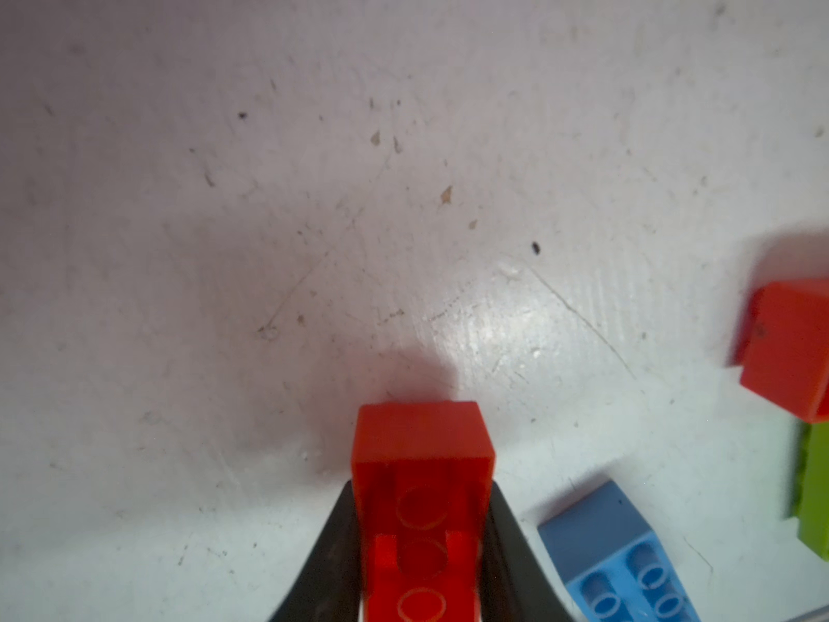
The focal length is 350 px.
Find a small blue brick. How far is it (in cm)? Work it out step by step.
Location: (602, 545)
Endpoints: (572, 597), (662, 547)
Size in the image = √((662 - 572)² + (597 - 547)²) = 103 px
True size ≈ 3.1 cm
Distance = focal length × true size / size in the image = 350 × 3.1 / 103 = 10.5 cm
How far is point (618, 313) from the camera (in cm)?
10.2
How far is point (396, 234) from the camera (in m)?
0.087
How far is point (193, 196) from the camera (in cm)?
7.8
